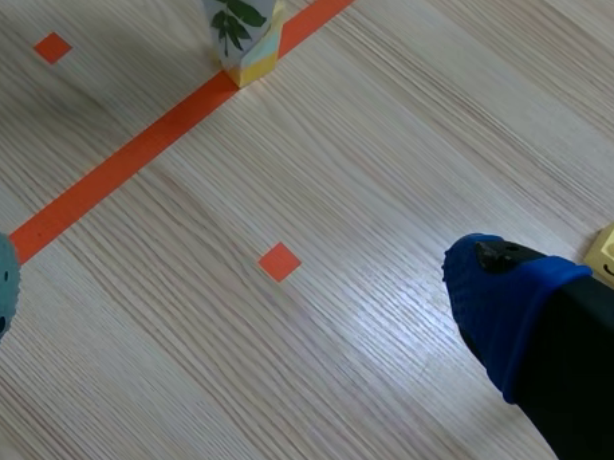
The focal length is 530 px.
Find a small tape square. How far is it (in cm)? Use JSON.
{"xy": [279, 262], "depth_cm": 32.9}
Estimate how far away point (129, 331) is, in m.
0.301
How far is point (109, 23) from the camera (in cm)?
37.6
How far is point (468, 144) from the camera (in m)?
0.378
